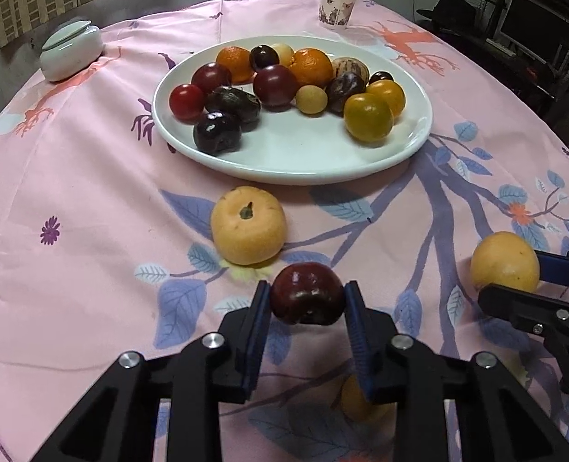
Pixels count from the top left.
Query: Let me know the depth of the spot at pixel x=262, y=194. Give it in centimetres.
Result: approx. 16.1 cm
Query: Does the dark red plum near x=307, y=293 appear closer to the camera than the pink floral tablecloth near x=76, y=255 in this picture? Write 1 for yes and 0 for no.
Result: 1
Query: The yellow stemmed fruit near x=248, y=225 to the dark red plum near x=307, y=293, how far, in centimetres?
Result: approx. 5.5 cm
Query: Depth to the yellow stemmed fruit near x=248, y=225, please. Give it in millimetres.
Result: approx. 151 mm
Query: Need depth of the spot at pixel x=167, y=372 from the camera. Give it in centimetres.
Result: approx. 7.3 cm
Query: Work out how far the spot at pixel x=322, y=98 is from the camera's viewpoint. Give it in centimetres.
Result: approx. 22.5 cm
